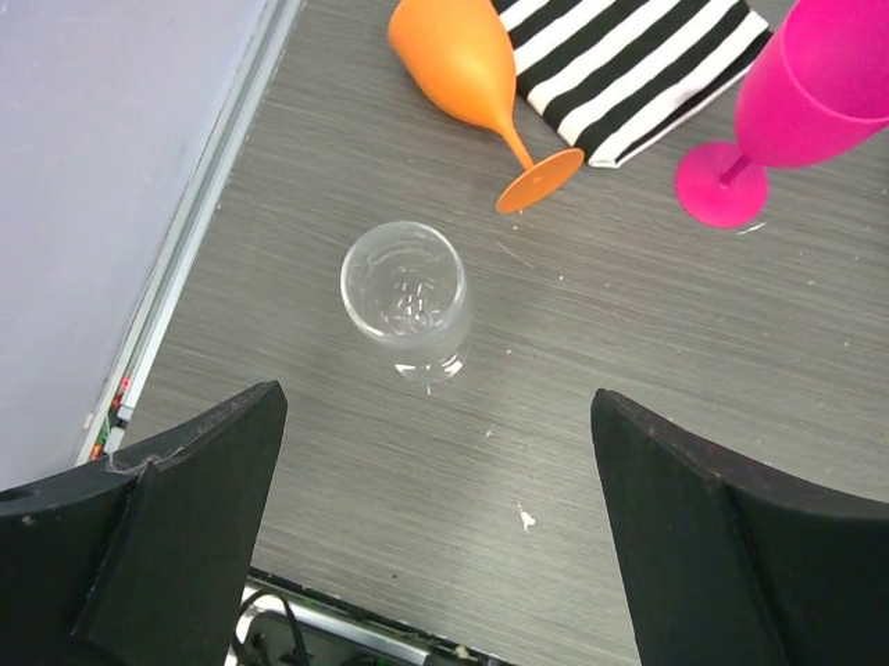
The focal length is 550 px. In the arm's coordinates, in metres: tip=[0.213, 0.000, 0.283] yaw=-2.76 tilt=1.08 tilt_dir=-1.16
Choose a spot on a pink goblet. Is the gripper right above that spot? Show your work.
Pink goblet: pixel (838, 40)
Going straight down, the gripper lands at: (456, 428)
Error right in the picture ≈ 0.223 m
Error up in the picture ≈ 0.221 m
Picture right, in the arm's axes = (cos(yaw), sin(yaw)) = (cos(-2.76), sin(-2.76)) = (-0.928, -0.372)
Picture up, in the arm's axes = (-sin(yaw), cos(yaw)) = (0.372, -0.928)
Move = error right × picture right + error up × picture up = 0.223 × (-0.928, -0.372) + 0.221 × (0.372, -0.928) = (-0.125, -0.288) m
Target = tip + move = (0.213, 0.000) + (-0.125, -0.288) = (0.088, -0.288) m
Distance to move = √((-0.125)² + (-0.288)²) = 0.314 m
Lined up (within 0.02 m)? 0.314 ≥ 0.02, so no
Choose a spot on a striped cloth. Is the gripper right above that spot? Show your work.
Striped cloth: pixel (616, 72)
Going straight down, the gripper lands at: (456, 428)
Error right in the picture ≈ 0.131 m
Error up in the picture ≈ 0.294 m
Picture right, in the arm's axes = (cos(yaw), sin(yaw)) = (cos(-2.76), sin(-2.76)) = (-0.928, -0.372)
Picture up, in the arm's axes = (-sin(yaw), cos(yaw)) = (0.372, -0.928)
Move = error right × picture right + error up × picture up = 0.131 × (-0.928, -0.372) + 0.294 × (0.372, -0.928) = (-0.012, -0.322) m
Target = tip + move = (0.213, 0.000) + (-0.012, -0.322) = (0.201, -0.322) m
Distance to move = √((-0.012)² + (-0.322)²) = 0.322 m
Lined up (within 0.02 m)? 0.322 ≥ 0.02, so no
